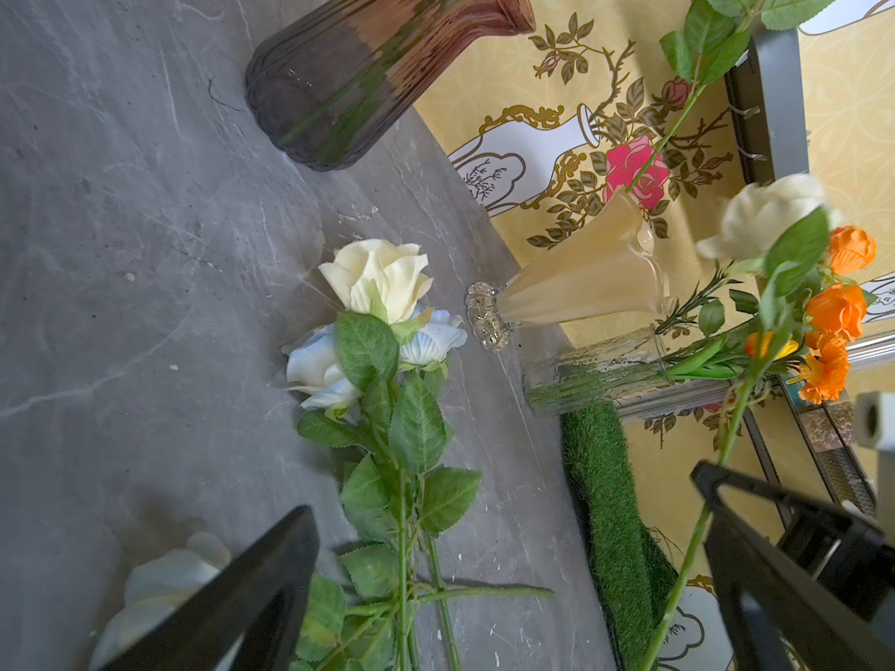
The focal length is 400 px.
Query: Guess how far the bloom at <374, 266> is from the lens. In meters, please.
Result: 0.276
Query: I'm curious how wide the bloom at <374, 266> is. In meters, please.
Result: 0.062
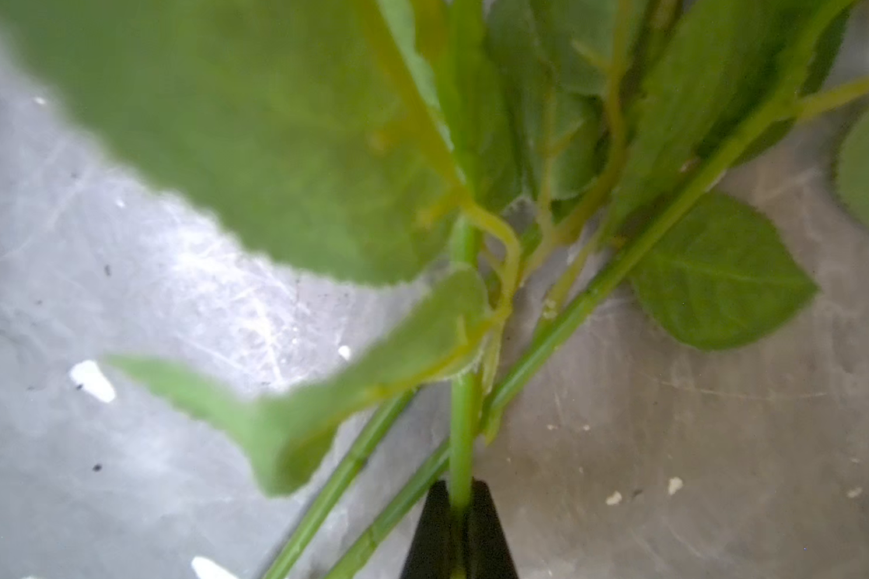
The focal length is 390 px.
Query: Guess how far the green leaf at <721, 286> is from the lens. In meters, please.
Result: 0.094
Query: I'm curious how wide the green leaf at <721, 286> is. In meters, please.
Result: 0.034
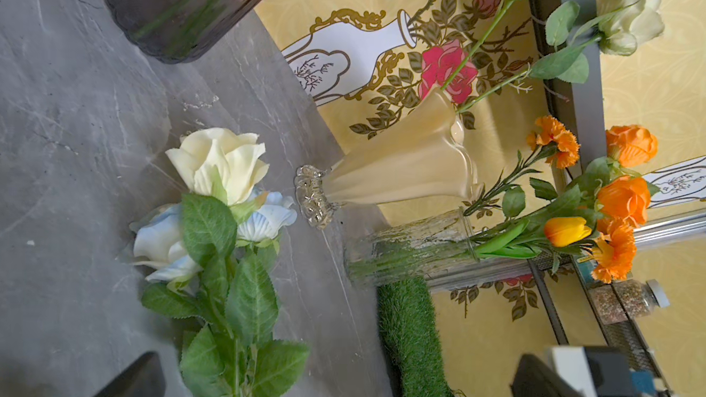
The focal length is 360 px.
Query: Guess how far the pale blue rose at <274, 215> is from the lens. In meters, please.
Result: 0.335
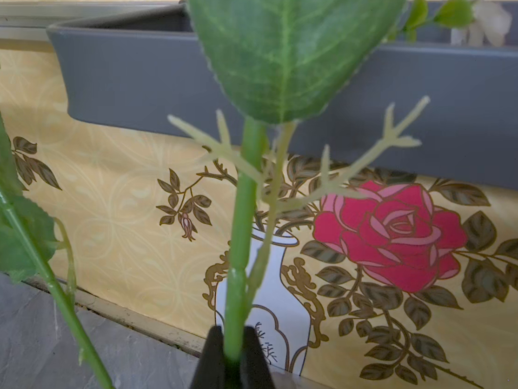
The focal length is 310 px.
Query: Guess how far the bloom at <395, 234> is from the lens. In meters, please.
Result: 0.284
